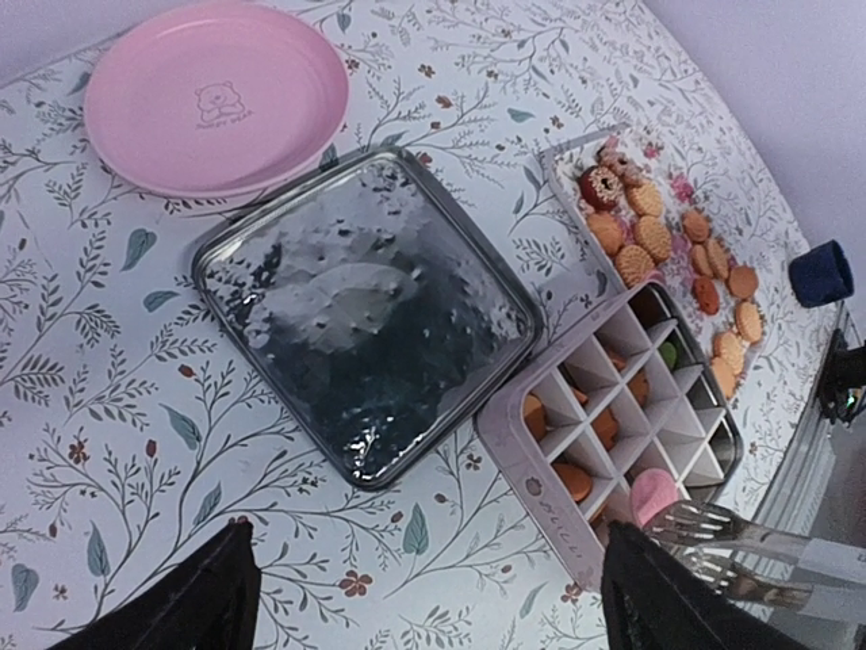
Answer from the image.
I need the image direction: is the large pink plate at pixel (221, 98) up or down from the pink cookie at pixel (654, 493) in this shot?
up

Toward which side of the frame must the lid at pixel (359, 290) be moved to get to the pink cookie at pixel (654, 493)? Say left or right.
right

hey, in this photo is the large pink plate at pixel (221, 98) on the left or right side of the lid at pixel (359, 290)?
left

